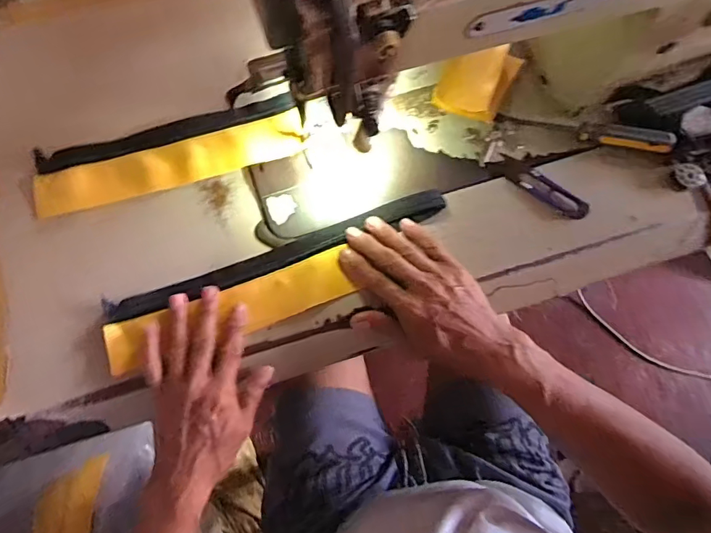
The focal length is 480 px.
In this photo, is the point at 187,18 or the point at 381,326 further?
the point at 187,18

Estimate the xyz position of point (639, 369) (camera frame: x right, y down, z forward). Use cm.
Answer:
(71.9, 26.2, 129.5)

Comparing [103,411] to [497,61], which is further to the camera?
[497,61]

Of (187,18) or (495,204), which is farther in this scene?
(187,18)

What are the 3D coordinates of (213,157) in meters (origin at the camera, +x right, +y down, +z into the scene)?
(-0.149, -0.113, 0.486)

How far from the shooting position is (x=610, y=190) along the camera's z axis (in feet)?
1.651

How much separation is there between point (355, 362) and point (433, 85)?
350 mm

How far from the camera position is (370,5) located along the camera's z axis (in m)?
0.288

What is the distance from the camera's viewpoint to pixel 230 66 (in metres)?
0.544

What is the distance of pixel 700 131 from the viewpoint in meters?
0.527

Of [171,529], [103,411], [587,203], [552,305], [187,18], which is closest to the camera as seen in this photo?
[171,529]

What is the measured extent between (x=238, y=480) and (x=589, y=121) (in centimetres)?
98.3

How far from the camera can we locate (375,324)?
449 mm

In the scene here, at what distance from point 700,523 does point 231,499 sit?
898 millimetres

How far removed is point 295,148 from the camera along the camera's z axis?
19.48 inches

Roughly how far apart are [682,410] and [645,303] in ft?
0.914

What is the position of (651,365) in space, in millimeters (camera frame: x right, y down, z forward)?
(746, 252, 1293)

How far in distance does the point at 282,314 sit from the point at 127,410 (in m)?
0.181

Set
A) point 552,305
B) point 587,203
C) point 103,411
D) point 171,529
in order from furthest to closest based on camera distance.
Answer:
1. point 552,305
2. point 587,203
3. point 103,411
4. point 171,529

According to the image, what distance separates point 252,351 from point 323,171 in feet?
0.646

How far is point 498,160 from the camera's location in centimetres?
51.1

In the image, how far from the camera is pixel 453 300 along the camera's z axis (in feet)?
1.424

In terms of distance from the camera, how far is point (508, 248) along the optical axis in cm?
49.3
